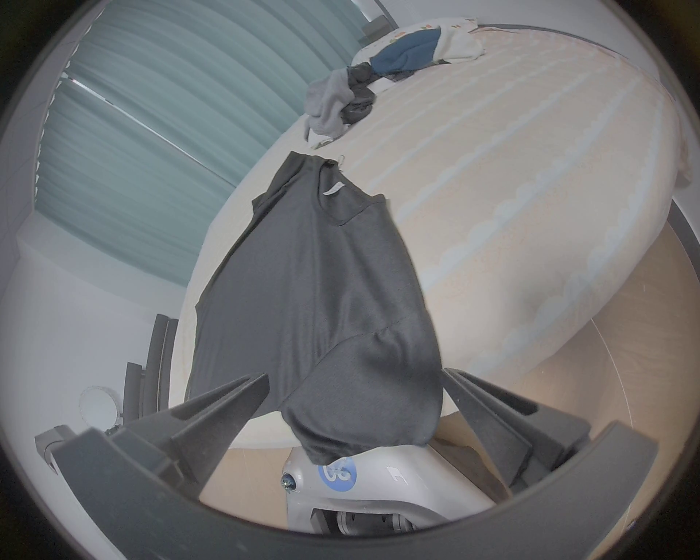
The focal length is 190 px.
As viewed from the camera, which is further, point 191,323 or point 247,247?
point 191,323

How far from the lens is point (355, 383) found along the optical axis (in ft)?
0.461

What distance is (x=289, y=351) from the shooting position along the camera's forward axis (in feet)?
0.634

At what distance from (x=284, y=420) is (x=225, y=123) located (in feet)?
5.773

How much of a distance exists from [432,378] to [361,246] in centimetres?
13.7

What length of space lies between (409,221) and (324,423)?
207 millimetres

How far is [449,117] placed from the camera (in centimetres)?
19.3

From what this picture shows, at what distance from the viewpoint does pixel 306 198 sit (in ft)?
1.031

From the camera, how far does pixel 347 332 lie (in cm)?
16.0

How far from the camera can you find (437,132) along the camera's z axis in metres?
0.196

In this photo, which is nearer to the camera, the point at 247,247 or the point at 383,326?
the point at 383,326

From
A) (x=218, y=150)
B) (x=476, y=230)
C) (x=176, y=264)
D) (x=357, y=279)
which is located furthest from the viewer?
(x=176, y=264)

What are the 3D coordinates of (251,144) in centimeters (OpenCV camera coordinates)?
(-76.7, -105.2, 116.6)

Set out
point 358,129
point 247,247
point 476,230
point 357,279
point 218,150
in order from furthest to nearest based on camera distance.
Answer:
1. point 218,150
2. point 247,247
3. point 358,129
4. point 357,279
5. point 476,230

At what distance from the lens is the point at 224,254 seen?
556 millimetres

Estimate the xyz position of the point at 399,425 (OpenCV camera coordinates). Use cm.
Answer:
(3.7, 10.8, 11.7)

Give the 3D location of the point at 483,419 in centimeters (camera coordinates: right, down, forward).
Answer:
(5.0, 5.2, 5.2)

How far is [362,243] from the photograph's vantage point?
194mm

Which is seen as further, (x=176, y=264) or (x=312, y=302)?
(x=176, y=264)

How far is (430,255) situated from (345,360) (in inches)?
4.46

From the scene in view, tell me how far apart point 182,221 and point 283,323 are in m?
2.065

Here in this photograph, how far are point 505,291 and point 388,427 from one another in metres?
0.131

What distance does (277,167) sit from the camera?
23.15 inches
